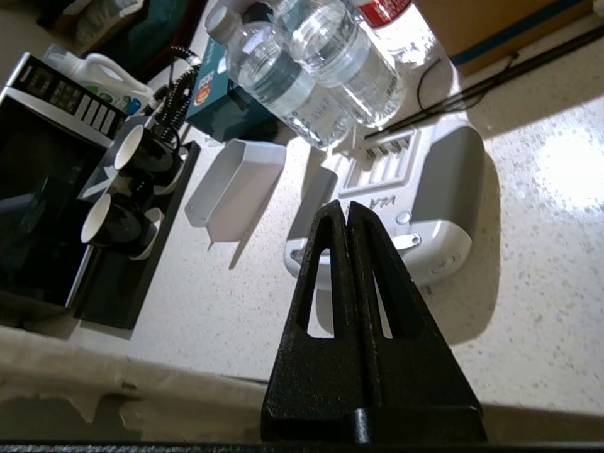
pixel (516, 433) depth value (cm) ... 25.7
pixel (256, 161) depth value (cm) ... 56.5
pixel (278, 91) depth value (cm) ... 46.5
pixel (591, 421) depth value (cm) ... 23.3
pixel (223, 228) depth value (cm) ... 55.5
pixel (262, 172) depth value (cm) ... 57.0
